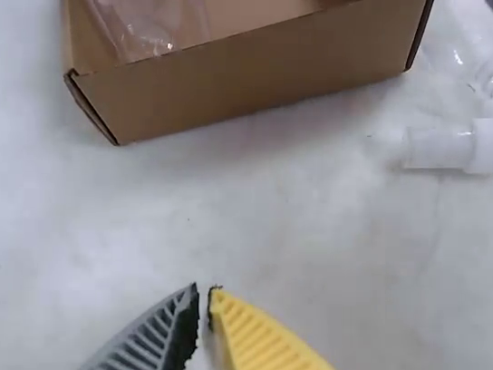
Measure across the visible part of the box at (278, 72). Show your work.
Physical span ≈ 15.7 cm
Endpoints: (63, 72), (401, 72)
Span in pixels = 401 − 63 = 338 px
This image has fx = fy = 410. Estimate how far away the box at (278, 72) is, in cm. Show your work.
Depth = focal length × physical span / span in pixels = 410 × 15.7 / 338 = 19.0 cm
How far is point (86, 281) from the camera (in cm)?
19.0
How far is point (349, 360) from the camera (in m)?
0.158
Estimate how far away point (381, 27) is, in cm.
17.4
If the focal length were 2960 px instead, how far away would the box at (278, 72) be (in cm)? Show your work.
Depth = focal length × physical span / span in pixels = 2960 × 15.7 / 338 = 137.5 cm
